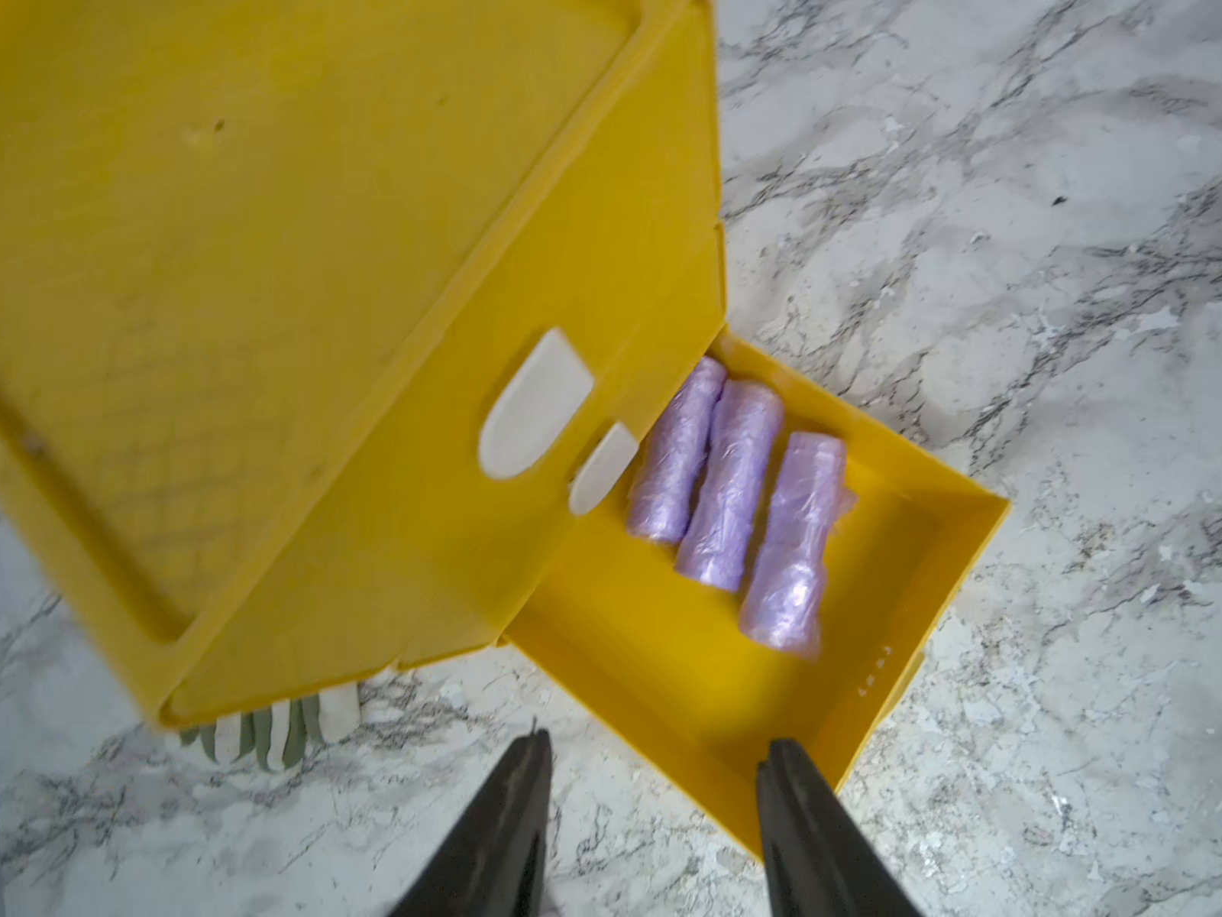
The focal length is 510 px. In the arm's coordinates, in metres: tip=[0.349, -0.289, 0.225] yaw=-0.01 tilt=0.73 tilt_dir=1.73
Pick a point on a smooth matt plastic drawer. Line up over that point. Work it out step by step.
Smooth matt plastic drawer: pixel (698, 691)
Where the gripper would land: (702, 655)
Gap right in the picture ≈ -0.003 m
Gap up in the picture ≈ -0.019 m
Picture right, in the arm's axes = (cos(yaw), sin(yaw)) = (cos(-0.01), sin(-0.01)) = (1.000, -0.010)
Picture up, in the arm's axes = (-sin(yaw), cos(yaw)) = (0.010, 1.000)
Move = gap right × picture right + gap up × picture up = -0.003 × (1.000, -0.010) + (-0.019) × (0.010, 1.000) = (-0.003, -0.019) m
Target = tip + move = (0.349, -0.289) + (-0.003, -0.019) = (0.346, -0.308) m
Length of the move = √((-0.003)² + (-0.019)²) = 0.019 m
Already lined up (within 0.02 m)? 0.019 < 0.02, so yes
